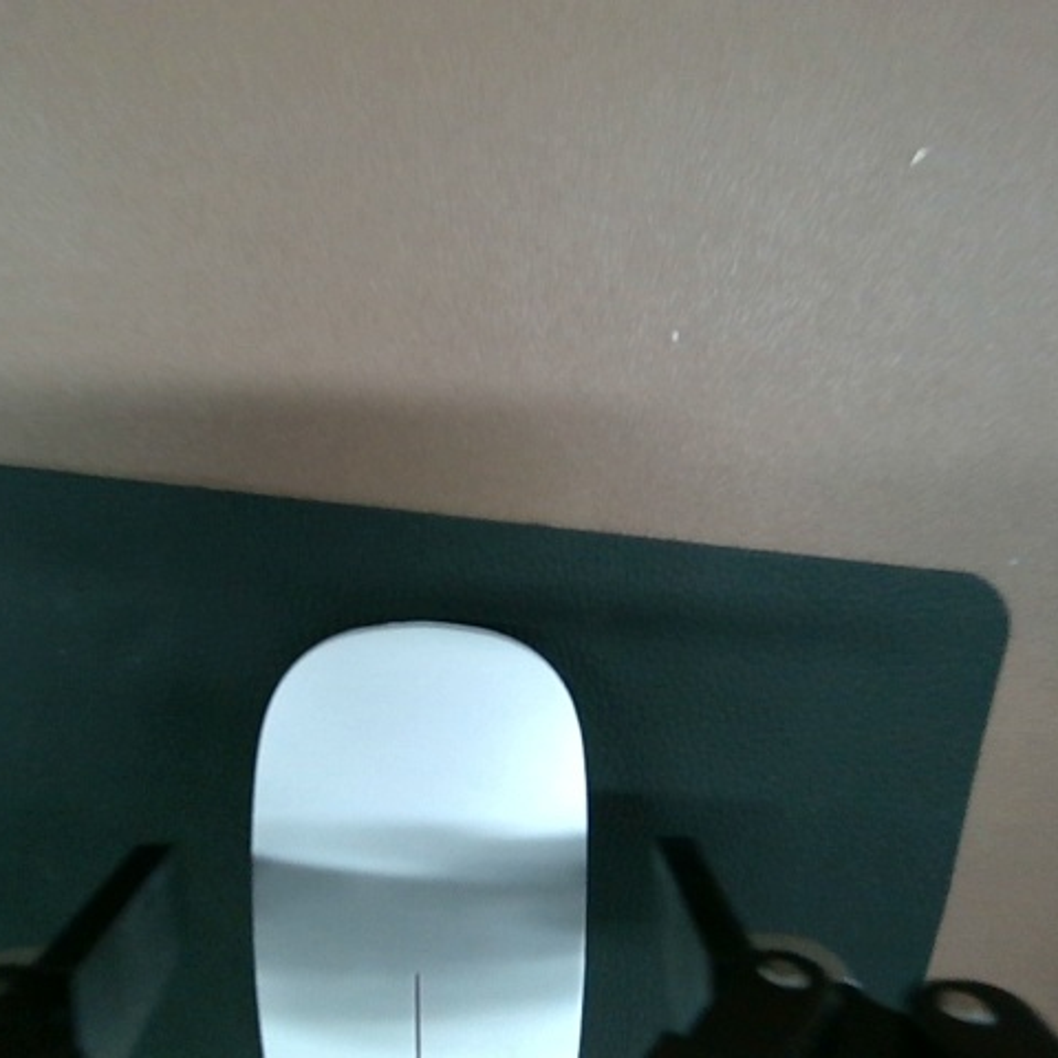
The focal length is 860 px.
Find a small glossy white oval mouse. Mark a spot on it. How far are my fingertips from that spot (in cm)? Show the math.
Where the fingertips would meet: pixel (420, 861), depth ≈ 16.4 cm
Small glossy white oval mouse: pixel (419, 821), depth ≈ 15.1 cm
Ahead = object depth − fingertip depth = 15.1 − 16.4 = -1.3 cm
Right of the fingertips ≈ 0.1 cm
Down from the fingertips ≈ -1.2 cm
Total distance = √(ahead² + right² + down²) = √((-1.3)² + 0.1² + (-1.2)²) = 1.8 cm
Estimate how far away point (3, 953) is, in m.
0.173
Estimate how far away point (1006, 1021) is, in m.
0.093
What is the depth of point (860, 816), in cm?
16.6
